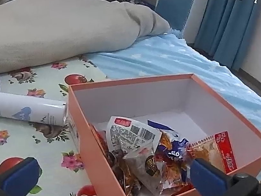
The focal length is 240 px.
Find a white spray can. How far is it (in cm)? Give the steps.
Pixel: (23, 112)
Edge pixels: (19, 120), (23, 95)
Span in pixels = sqrt((23 - 19)^2 + (120 - 95)^2) = 25 px
Real span ≈ 5.8 cm
Depth = focal length * real span / span in pixels = 240 * 5.8 / 25 = 55.7 cm
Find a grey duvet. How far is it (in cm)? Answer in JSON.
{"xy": [4, 32], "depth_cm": 74.3}
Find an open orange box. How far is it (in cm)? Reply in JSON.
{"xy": [247, 124], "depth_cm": 46.4}
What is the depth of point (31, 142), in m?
0.496
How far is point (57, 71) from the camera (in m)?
0.738
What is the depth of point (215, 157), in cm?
47.7
